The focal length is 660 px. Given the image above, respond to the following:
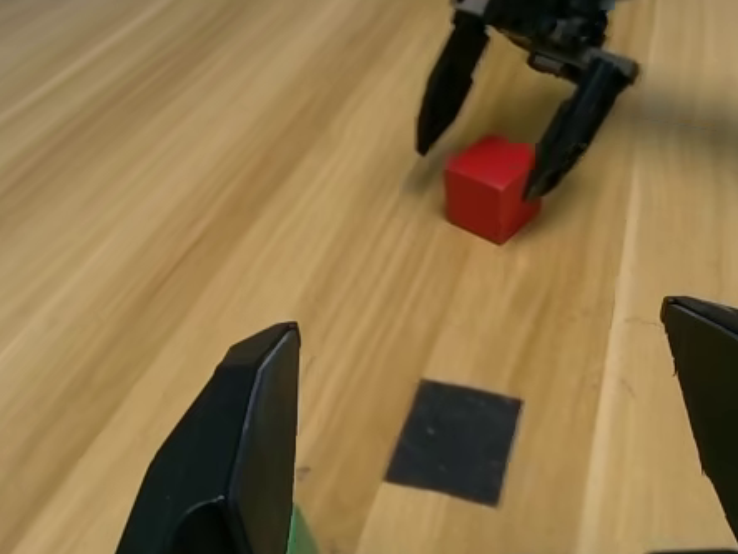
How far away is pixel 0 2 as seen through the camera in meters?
0.769

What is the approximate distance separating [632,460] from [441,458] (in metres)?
0.079

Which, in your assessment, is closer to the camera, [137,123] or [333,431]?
[333,431]

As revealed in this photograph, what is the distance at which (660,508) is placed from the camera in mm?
246

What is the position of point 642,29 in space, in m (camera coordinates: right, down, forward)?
(0.218, -0.198, 0.521)

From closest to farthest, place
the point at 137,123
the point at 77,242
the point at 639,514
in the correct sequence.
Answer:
1. the point at 639,514
2. the point at 77,242
3. the point at 137,123

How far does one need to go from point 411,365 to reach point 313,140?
0.217 meters

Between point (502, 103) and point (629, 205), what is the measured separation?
14.1cm

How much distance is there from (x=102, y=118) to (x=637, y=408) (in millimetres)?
446

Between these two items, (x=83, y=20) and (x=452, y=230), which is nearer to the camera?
(x=452, y=230)

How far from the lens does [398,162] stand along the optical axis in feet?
1.440

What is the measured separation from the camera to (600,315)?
32.1 cm

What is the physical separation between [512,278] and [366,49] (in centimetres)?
30.0

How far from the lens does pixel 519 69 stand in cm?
50.8

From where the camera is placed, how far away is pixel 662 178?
388mm

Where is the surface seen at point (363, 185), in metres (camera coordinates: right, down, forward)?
(-0.003, -0.058, 0.426)

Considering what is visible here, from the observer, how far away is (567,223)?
1.223ft

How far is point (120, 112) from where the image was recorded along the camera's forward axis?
53.2cm

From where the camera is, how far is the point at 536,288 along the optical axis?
34.1cm

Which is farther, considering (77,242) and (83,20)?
(83,20)

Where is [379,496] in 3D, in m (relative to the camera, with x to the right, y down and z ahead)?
(0.004, 0.090, 0.266)

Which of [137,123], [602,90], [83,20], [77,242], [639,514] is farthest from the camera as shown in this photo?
[83,20]

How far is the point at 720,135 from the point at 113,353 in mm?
383
